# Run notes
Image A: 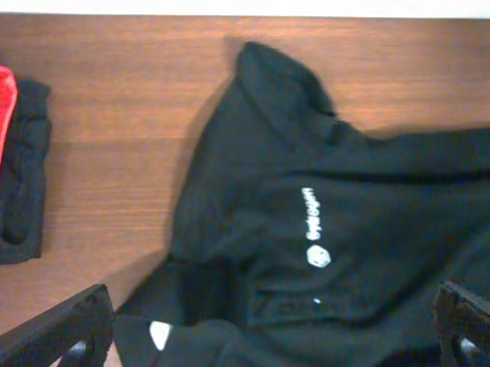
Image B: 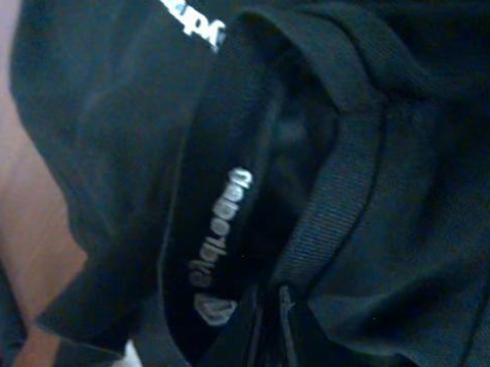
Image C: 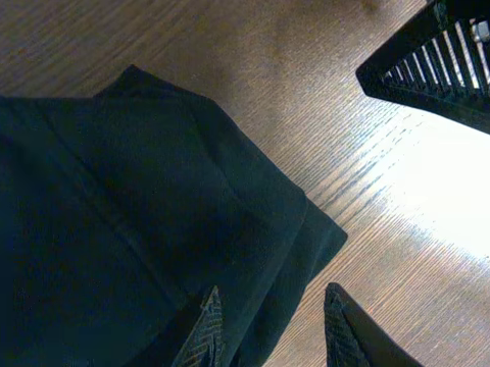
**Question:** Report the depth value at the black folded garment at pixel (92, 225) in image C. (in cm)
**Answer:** The depth is 19.3 cm.

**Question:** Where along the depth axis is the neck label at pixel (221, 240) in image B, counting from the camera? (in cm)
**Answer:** Around 13.3 cm.

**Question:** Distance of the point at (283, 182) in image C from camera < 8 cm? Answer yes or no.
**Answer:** no

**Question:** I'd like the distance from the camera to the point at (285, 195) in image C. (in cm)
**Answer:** Maybe 20.5 cm.

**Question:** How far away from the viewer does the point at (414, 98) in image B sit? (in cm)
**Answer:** 10.2 cm or so.

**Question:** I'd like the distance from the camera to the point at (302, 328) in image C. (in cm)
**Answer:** I'd say 23.9 cm.

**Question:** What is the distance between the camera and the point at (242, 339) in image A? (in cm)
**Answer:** 35.2 cm from the camera.

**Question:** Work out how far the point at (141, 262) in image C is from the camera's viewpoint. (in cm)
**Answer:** Approximately 19.4 cm.

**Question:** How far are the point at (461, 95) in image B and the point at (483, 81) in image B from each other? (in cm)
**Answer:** 0.7 cm

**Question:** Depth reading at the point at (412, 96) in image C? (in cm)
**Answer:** The depth is 13.5 cm.

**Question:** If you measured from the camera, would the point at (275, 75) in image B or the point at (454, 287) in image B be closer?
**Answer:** The point at (454, 287) in image B is closer.

